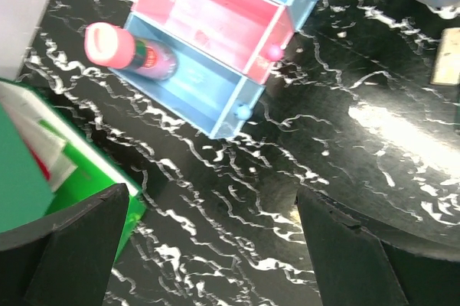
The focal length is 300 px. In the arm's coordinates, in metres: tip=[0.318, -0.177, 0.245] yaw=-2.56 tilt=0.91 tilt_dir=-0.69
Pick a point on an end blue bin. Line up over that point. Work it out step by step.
End blue bin: pixel (200, 94)
Where the gripper would land: (280, 169)
Offset right in the picture ≈ -0.106 m
Offset up in the picture ≈ 0.097 m
Picture right, in the arm's axes = (cos(yaw), sin(yaw)) = (cos(-2.56), sin(-2.56)) = (-0.836, -0.549)
Picture up, in the arm's axes = (-sin(yaw), cos(yaw)) = (0.549, -0.836)
Move = offset right * picture right + offset up * picture up = -0.106 * (-0.836, -0.549) + 0.097 * (0.549, -0.836) = (0.142, -0.023) m
New position = tip + move = (0.318, -0.177) + (0.142, -0.023) = (0.460, -0.200) m
Distance to move = sqrt(0.142^2 + (-0.023)^2) = 0.144 m
Lined up before the move (within 0.02 m)? 0.144 >= 0.02, so no
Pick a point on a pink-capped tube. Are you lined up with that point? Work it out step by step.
Pink-capped tube: pixel (127, 51)
Where the gripper would land: (280, 169)
Offset right in the picture ≈ -0.144 m
Offset up in the picture ≈ 0.125 m
Picture right, in the arm's axes = (cos(yaw), sin(yaw)) = (cos(-2.56), sin(-2.56)) = (-0.836, -0.549)
Picture up, in the arm's axes = (-sin(yaw), cos(yaw)) = (0.549, -0.836)
Move = offset right * picture right + offset up * picture up = -0.144 * (-0.836, -0.549) + 0.125 * (0.549, -0.836) = (0.189, -0.025) m
New position = tip + move = (0.318, -0.177) + (0.189, -0.025) = (0.507, -0.202) m
Distance to move = sqrt(0.189^2 + (-0.025)^2) = 0.191 m
Lined up (within 0.02 m)? 0.191 >= 0.02, so no
